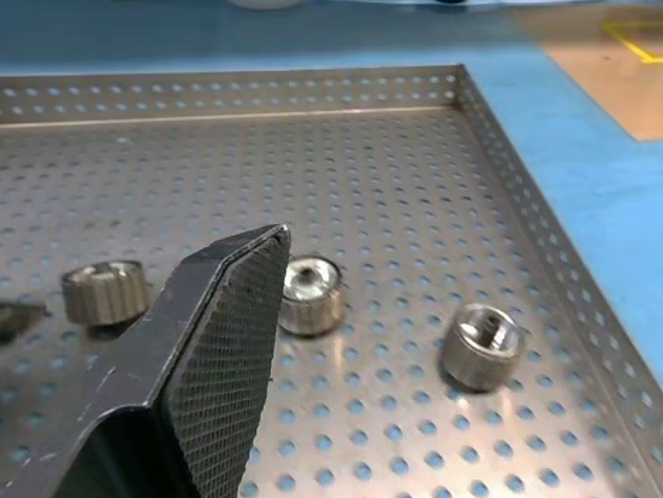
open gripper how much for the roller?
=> approximately 3.4 cm
